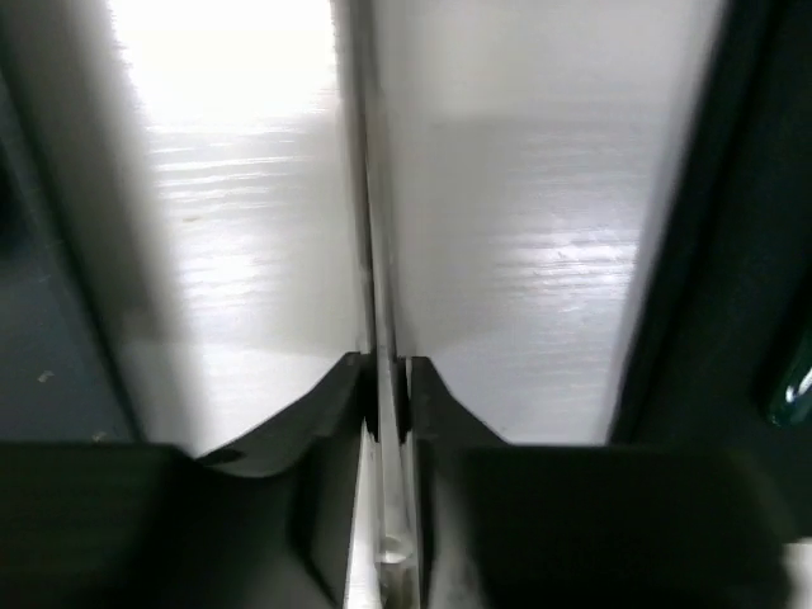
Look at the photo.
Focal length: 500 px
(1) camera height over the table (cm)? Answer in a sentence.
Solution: The camera is at 12.7 cm.
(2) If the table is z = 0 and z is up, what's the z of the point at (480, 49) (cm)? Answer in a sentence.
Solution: It's 0.0 cm up.
